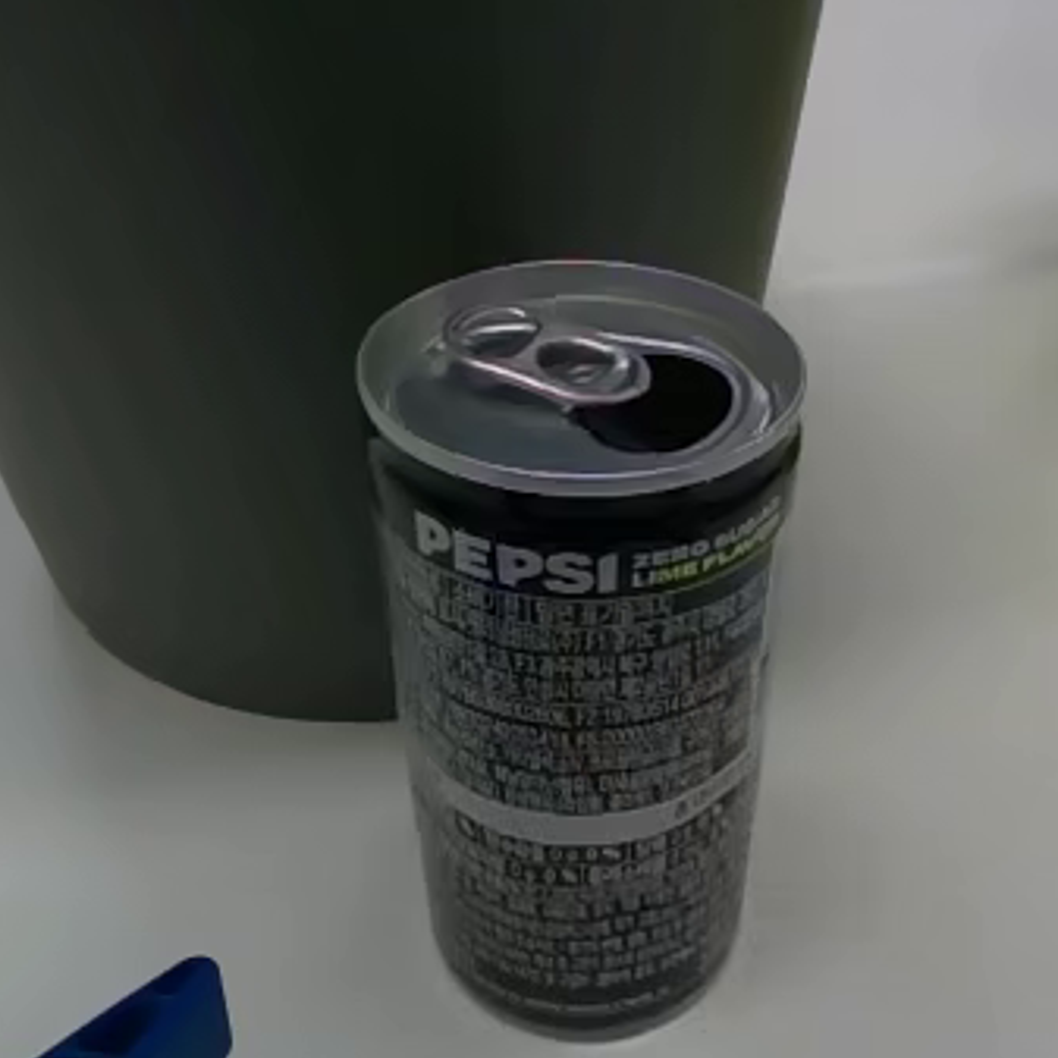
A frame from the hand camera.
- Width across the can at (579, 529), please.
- ~1.9 inches
